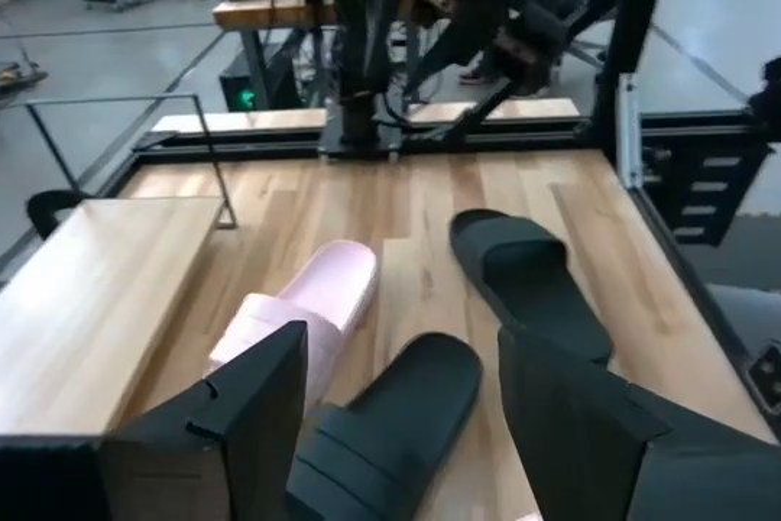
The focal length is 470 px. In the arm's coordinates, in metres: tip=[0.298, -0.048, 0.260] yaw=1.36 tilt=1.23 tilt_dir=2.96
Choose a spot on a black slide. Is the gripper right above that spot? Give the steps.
Black slide: at (511, 253)
Going straight down, the gripper lands: below the image
Offset right in the image ~ 0.117 m
Offset up in the image ~ 0.302 m
Image right, in the arm's axes = (cos(yaw), sin(yaw)) = (cos(1.36), sin(1.36)) = (0.209, 0.978)
Image up, in the arm's axes = (-sin(yaw), cos(yaw)) = (-0.978, 0.209)
Move = offset right * image right + offset up * image up = 0.117 * (0.209, 0.978) + 0.302 * (-0.978, 0.209) = (-0.271, 0.178) m
Goal = tip + move = (0.298, -0.048) + (-0.271, 0.178) = (0.027, 0.130) m
Distance to move = sqrt((-0.271)**2 + 0.178**2) = 0.324 m
Lined up (within 0.02 m)? 0.324 >= 0.02, so no
